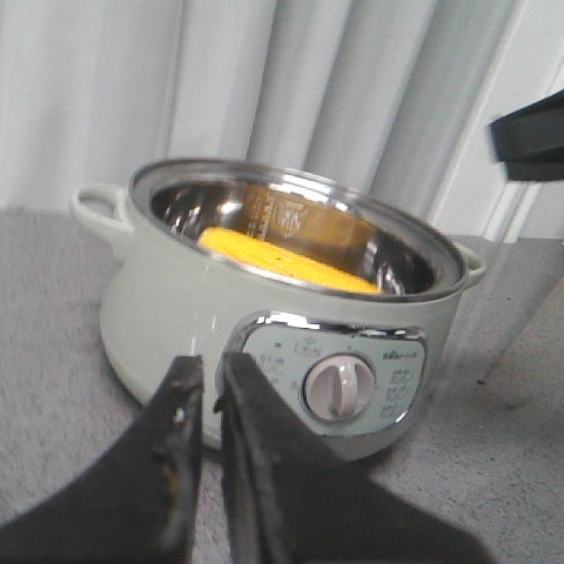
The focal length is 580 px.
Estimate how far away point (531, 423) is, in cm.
49.6
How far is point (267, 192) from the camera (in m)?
0.510
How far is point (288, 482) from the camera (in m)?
0.065
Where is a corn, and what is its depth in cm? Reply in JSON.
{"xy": [252, 252], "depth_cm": 44.7}
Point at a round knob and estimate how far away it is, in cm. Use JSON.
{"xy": [337, 388], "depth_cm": 31.7}
